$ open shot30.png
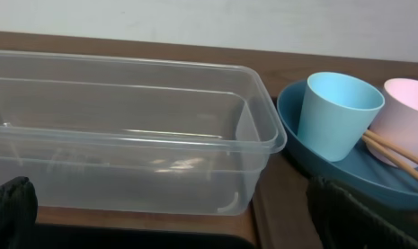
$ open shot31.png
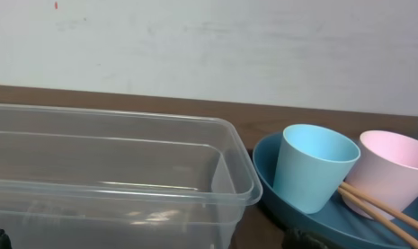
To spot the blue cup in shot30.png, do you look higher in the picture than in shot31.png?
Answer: Yes
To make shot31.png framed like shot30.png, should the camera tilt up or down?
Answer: Down
